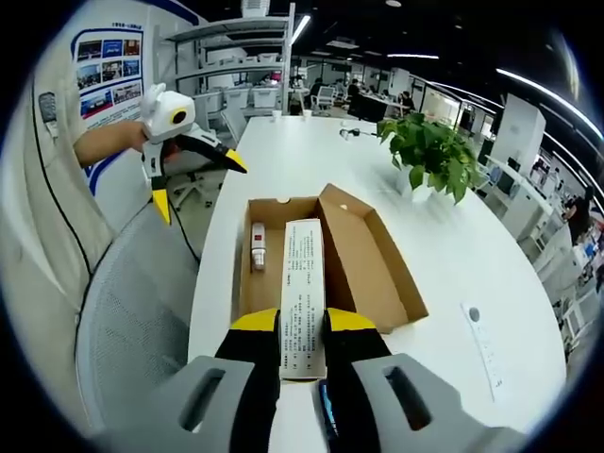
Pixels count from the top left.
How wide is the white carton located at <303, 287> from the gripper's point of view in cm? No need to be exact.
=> 3cm
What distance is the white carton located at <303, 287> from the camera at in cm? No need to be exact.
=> 12cm
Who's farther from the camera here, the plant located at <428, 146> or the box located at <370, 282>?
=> the plant
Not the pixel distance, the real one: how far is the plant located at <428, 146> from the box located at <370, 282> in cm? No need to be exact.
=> 42cm
